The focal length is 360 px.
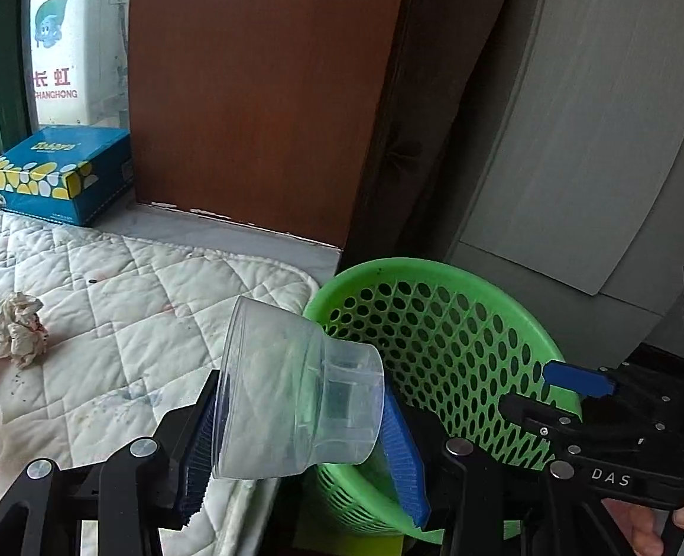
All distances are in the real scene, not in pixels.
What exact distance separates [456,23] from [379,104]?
0.353 meters

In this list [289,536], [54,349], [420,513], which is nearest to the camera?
[420,513]

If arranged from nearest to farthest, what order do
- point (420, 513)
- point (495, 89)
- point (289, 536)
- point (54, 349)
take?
point (420, 513) < point (54, 349) < point (289, 536) < point (495, 89)

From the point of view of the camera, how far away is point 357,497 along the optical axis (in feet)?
0.608

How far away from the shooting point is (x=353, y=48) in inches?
11.72

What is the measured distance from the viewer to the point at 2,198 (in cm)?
35.9

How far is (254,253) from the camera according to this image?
413 millimetres

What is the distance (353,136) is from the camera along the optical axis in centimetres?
35.7

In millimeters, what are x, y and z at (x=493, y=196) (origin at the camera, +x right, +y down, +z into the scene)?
(272, -143, 597)

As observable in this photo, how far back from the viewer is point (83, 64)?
62.5cm

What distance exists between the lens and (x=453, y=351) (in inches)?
16.15

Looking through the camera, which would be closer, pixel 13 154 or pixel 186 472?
pixel 186 472

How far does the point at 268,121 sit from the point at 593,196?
0.575 meters

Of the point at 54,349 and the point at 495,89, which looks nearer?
the point at 54,349

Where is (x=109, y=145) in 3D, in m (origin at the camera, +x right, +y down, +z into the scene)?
(-0.304, -0.181, 0.391)

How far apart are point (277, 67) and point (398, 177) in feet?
1.378

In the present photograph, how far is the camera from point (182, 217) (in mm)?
441

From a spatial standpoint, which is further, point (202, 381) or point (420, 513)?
point (202, 381)

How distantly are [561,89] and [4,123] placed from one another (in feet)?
3.432

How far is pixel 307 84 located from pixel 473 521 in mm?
367

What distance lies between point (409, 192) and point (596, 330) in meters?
0.581

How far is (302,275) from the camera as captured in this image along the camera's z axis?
391 mm

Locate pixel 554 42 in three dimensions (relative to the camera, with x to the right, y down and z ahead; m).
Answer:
(0.343, -0.361, 0.406)
